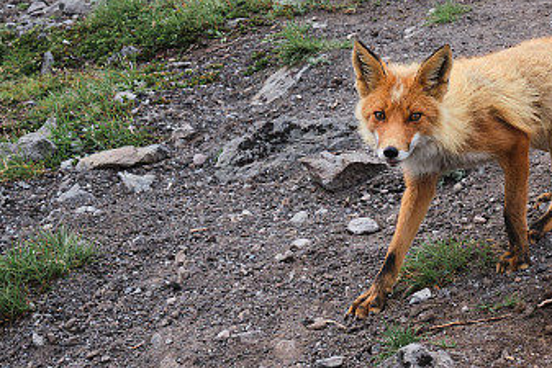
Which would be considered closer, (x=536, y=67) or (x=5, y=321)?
(x=536, y=67)

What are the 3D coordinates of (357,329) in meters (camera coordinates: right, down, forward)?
(0.54, 0.94, 4.92)

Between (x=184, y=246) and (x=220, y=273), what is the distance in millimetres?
630

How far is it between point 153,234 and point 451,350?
11.2 ft

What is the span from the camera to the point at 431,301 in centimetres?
491

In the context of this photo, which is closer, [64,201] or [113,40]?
[64,201]

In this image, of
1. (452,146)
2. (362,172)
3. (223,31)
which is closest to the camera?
(452,146)

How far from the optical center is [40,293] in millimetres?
6394

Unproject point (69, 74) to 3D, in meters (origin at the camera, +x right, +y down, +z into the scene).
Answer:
(-2.68, -1.47, 10.49)

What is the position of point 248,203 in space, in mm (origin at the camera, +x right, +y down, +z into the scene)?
(-230, 172, 7000)

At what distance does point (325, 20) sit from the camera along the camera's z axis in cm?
994

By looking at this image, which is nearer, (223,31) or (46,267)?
(46,267)

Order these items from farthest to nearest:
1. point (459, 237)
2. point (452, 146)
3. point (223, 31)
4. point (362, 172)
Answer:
point (223, 31) → point (362, 172) → point (459, 237) → point (452, 146)

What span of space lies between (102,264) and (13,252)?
691mm

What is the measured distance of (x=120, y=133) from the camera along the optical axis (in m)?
8.49

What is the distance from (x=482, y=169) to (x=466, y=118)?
6.74ft

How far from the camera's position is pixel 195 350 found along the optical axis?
5.37 meters

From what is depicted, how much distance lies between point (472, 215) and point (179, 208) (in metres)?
2.77

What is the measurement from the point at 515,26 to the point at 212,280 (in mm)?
4890

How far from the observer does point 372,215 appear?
6.31 m

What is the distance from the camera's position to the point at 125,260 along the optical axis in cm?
661

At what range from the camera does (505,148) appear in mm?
4755

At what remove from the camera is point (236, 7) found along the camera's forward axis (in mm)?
10536
